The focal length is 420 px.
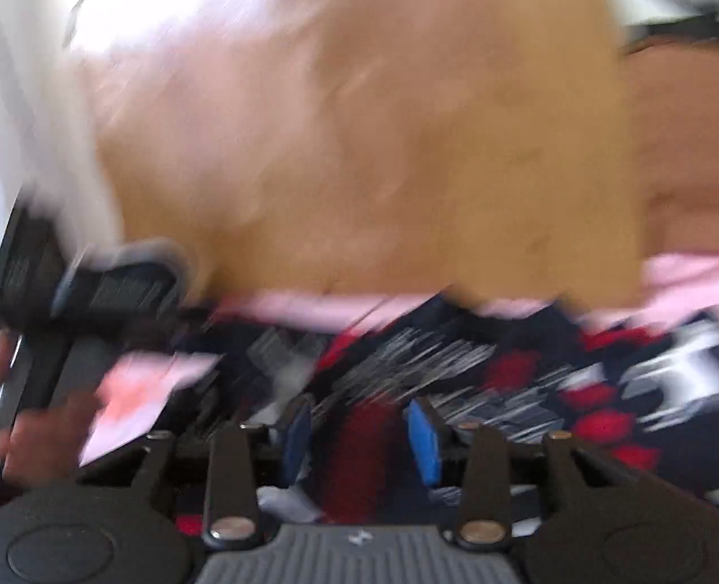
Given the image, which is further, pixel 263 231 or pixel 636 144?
pixel 263 231

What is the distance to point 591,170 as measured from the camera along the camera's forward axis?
25.3cm

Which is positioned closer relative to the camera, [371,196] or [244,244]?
[371,196]

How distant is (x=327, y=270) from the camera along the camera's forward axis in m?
0.41

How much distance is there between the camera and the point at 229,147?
420 mm

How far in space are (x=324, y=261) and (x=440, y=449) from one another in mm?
329

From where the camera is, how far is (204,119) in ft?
1.39

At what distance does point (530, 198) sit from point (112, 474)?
0.30 meters

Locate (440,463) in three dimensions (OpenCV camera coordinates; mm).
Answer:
(18, 38, 88)

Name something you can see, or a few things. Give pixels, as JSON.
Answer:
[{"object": "sweater", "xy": [565, 374]}]

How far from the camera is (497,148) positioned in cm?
28.7

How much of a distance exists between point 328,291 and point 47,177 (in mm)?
758

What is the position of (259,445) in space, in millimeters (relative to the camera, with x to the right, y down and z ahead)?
(-22, 34, 88)

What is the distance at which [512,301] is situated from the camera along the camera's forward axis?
319 mm

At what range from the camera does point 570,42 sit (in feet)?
0.74

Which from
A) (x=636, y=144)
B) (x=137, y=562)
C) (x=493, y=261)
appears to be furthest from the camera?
(x=493, y=261)

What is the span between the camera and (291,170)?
390 mm

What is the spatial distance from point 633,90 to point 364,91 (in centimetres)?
21.0
